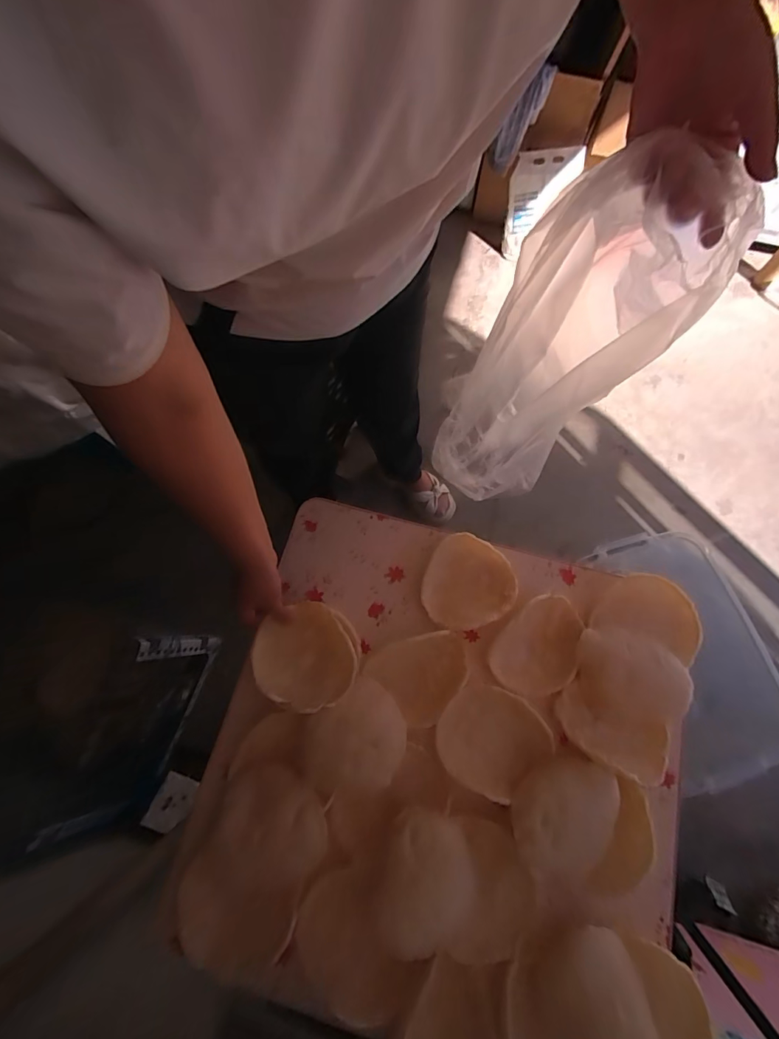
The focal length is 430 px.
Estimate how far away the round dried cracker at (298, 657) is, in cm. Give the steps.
Endpoints: (305, 601), (305, 714)
True span ~ 14.2 cm
Apparent span = 714 - 601 = 113 px
Distance = focal length * true span / apparent span = 430 * 14.2 / 113 = 54.0 cm
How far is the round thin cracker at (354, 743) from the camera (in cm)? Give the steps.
Endpoints: (359, 677), (359, 791)
True span ~ 13.8 cm
Apparent span = 791 - 677 = 114 px
Distance = focal length * true span / apparent span = 430 * 13.8 / 114 = 52.1 cm
